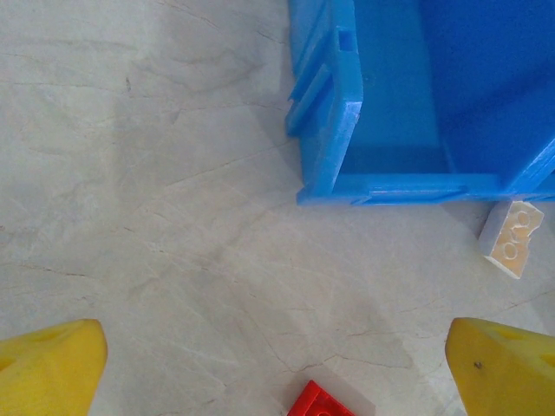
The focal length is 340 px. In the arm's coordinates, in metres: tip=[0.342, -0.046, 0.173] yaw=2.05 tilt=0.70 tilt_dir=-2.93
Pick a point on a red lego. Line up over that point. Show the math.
Red lego: pixel (315, 402)
Going straight down, the gripper lands at: (226, 305)
Gap right in the picture ≈ 0.060 m
Gap up in the picture ≈ -0.064 m
Picture right, in the arm's axes = (cos(yaw), sin(yaw)) = (cos(2.05), sin(2.05)) = (-0.461, 0.887)
Picture up, in the arm's axes = (-sin(yaw), cos(yaw)) = (-0.887, -0.461)
Move = gap right × picture right + gap up × picture up = 0.060 × (-0.461, 0.887) + (-0.064) × (-0.887, -0.461) = (0.029, 0.083) m
New position = tip + move = (0.342, -0.046) + (0.029, 0.083) = (0.371, 0.037) m
Length of the move = √(0.029² + 0.083²) = 0.088 m
Lined up already (within 0.02 m)? 0.088 ≥ 0.02, so no
